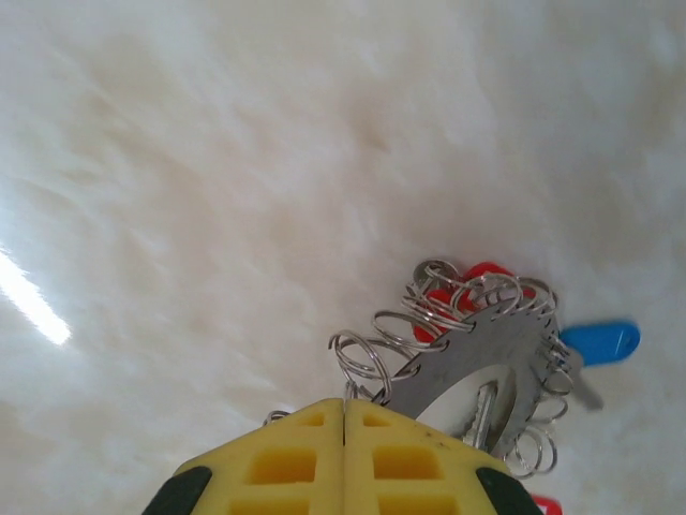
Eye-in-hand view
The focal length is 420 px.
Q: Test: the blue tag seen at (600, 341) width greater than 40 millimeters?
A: no
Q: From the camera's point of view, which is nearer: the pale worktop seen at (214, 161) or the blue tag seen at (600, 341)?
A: It looks like the pale worktop is nearer.
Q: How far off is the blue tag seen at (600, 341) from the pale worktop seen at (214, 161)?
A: Just about 194 millimeters.
